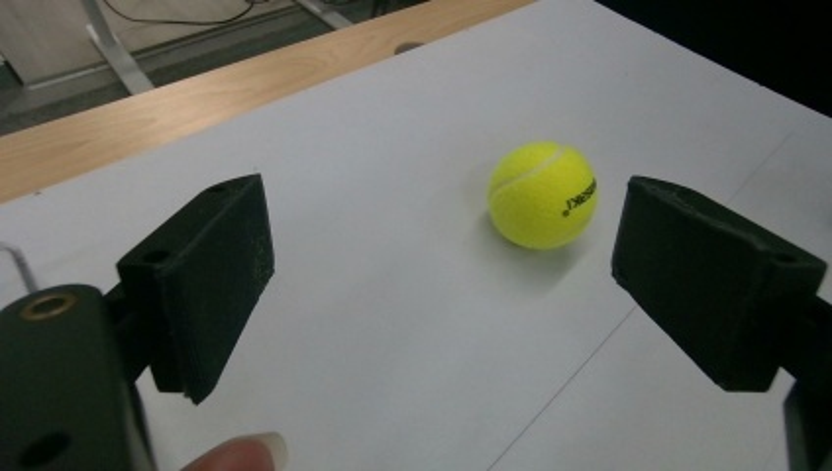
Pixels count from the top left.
From the image, the width of the tennis ball is estimated at 6.3 centimeters.
From the viewpoint of this photo, the tennis ball is 24.0 centimeters away.
